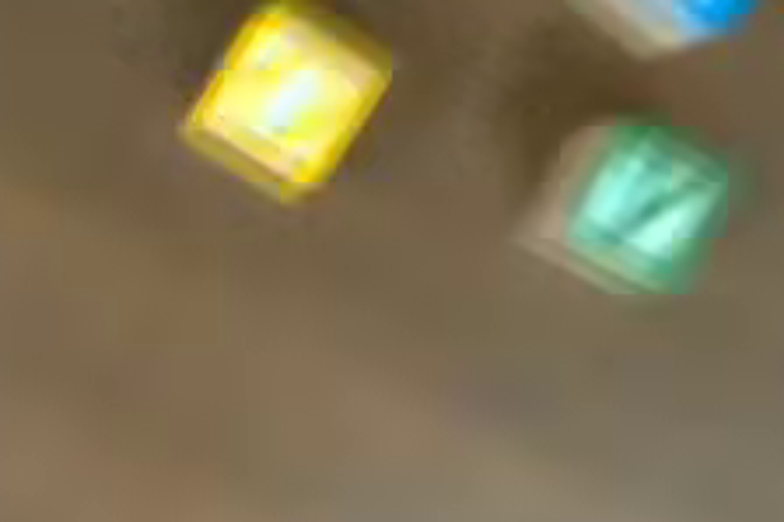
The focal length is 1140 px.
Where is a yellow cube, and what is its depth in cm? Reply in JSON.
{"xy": [302, 82], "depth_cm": 24.9}
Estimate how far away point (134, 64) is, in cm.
27.5
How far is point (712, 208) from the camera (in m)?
0.29
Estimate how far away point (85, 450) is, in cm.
28.5
